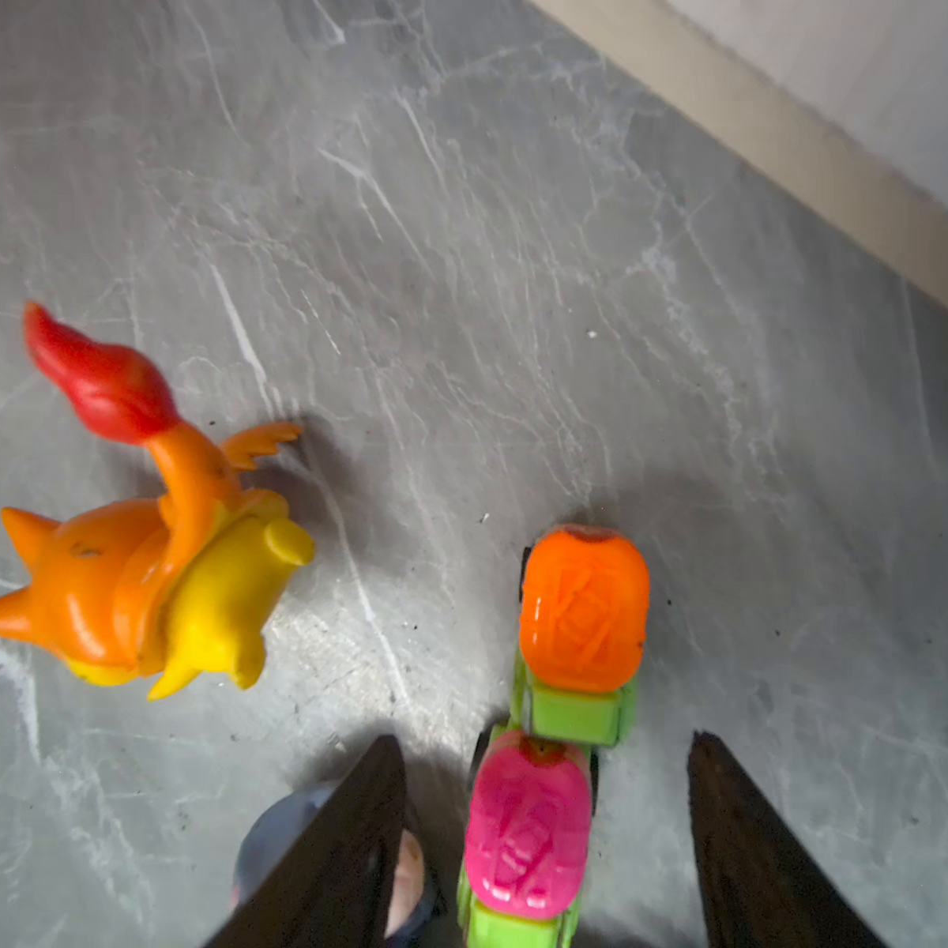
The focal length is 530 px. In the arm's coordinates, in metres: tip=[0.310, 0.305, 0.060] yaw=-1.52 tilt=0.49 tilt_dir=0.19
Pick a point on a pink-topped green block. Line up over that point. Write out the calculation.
Pink-topped green block: pixel (526, 828)
Spot straight below the gripper: (544, 726)
Error right in the picture ~ -0.004 m
Error up in the picture ~ -0.019 m
Picture right, in the arm's axes = (cos(yaw), sin(yaw)) = (cos(-1.52), sin(-1.52)) = (0.051, -0.999)
Picture up, in the arm's axes = (-sin(yaw), cos(yaw)) = (0.999, 0.051)
Move = error right * picture right + error up * picture up = -0.004 * (0.051, -0.999) + (-0.019) * (0.999, 0.051) = (-0.019, 0.003) m
New position = tip + move = (0.310, 0.305) + (-0.019, 0.003) = (0.291, 0.308) m
Length of the move = sqrt((-0.019)**2 + 0.003**2) = 0.019 m
Already lined up (within 0.02 m)? 0.019 < 0.02, so yes
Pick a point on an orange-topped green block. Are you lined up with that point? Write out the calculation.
Orange-topped green block: pixel (584, 607)
Spot straight below the gripper: (544, 726)
Error right in the picture ~ 0.007 m
Error up in the picture ~ 0.024 m
Picture right, in the arm's axes = (cos(yaw), sin(yaw)) = (cos(-1.52), sin(-1.52)) = (0.051, -0.999)
Picture up, in the arm's axes = (-sin(yaw), cos(yaw)) = (0.999, 0.051)
Move = error right * picture right + error up * picture up = 0.007 * (0.051, -0.999) + 0.024 * (0.999, 0.051) = (0.024, -0.006) m
New position = tip + move = (0.310, 0.305) + (0.024, -0.006) = (0.334, 0.299) m
Length of the move = sqrt(0.024**2 + (-0.006)**2) = 0.025 m
Lined up (within 0.02 m)? 0.025 >= 0.02, so no
